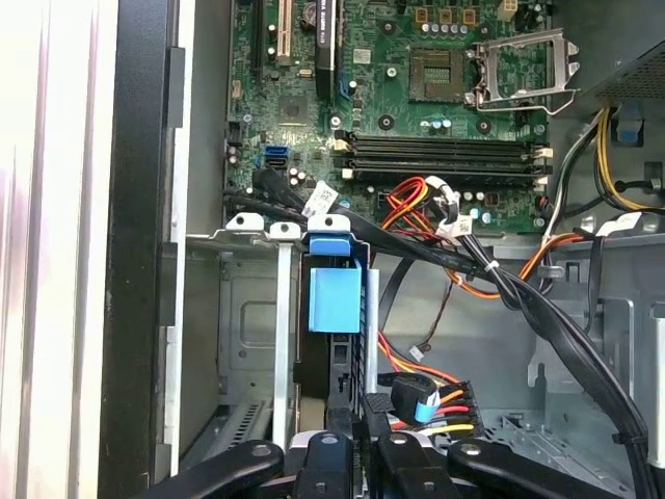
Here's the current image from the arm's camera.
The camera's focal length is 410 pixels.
depth at the point at (126, 131) (metres): 0.152
depth reading for the point at (644, 444) (metres): 0.185
the point at (65, 423) range from camera (metres): 0.320
the point at (283, 133) z distance from camera (metres): 0.311
